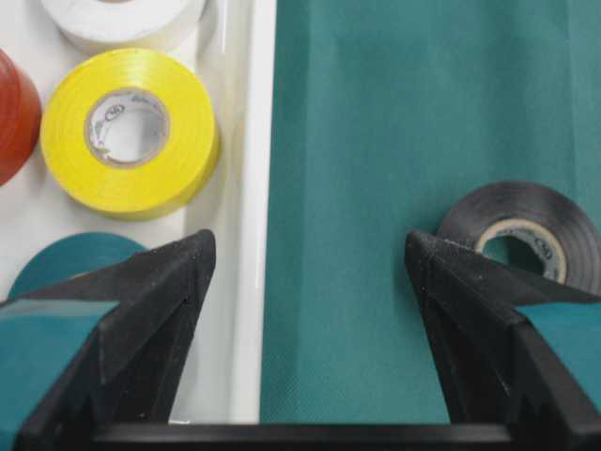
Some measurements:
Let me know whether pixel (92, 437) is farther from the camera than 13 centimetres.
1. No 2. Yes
1
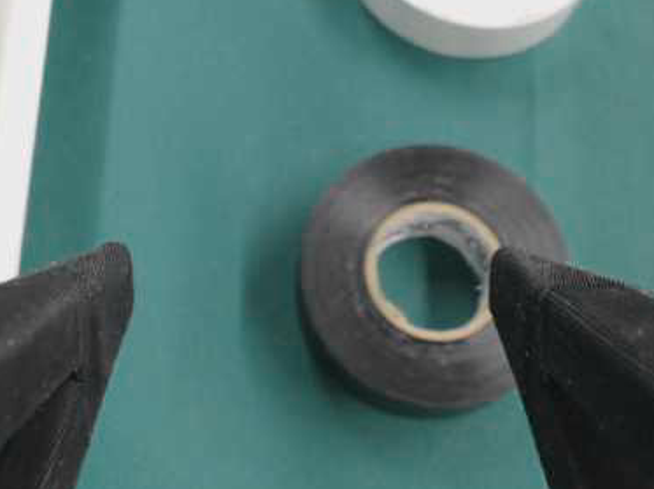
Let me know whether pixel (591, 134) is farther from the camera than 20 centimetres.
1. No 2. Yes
2
